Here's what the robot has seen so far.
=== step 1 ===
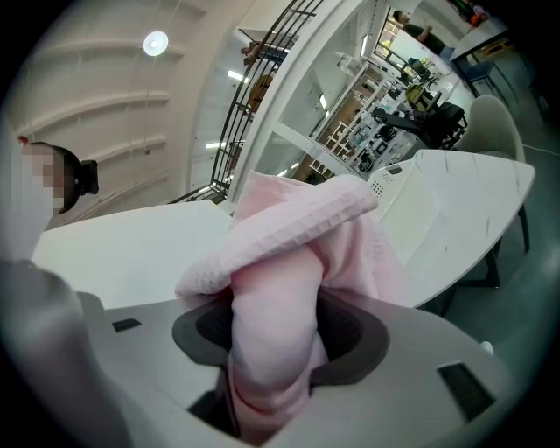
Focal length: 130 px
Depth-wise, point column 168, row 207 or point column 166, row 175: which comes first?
point column 168, row 207
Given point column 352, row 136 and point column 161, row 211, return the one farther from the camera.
point column 352, row 136
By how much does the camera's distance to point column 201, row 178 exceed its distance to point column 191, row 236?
5.56 meters
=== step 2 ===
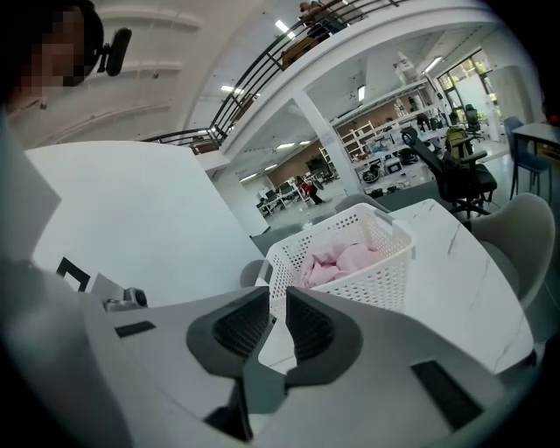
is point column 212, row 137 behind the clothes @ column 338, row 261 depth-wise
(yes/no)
yes
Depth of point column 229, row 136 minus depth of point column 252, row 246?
1.38 meters
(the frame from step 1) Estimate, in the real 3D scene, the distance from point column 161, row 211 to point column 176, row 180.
5.03 meters
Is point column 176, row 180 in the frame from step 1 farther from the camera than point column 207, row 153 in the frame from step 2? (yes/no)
yes
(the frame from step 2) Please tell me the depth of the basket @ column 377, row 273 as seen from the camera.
0.19 meters
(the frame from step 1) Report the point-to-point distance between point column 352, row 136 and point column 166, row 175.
6.95 meters
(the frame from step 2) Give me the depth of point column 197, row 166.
1.29 meters
